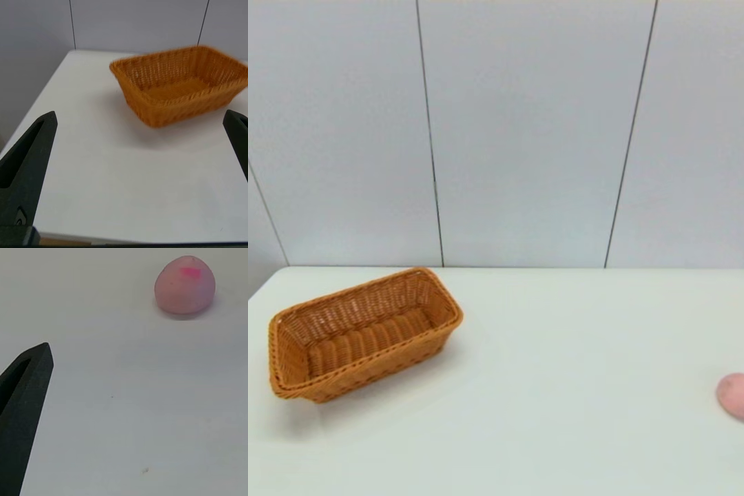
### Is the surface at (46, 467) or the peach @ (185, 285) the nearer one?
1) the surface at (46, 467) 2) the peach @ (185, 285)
1

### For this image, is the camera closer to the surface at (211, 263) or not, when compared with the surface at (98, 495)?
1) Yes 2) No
2

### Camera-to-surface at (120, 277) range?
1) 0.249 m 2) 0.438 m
2

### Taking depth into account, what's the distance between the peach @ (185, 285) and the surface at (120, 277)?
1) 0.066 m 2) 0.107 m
2

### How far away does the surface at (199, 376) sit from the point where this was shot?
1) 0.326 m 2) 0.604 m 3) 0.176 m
1

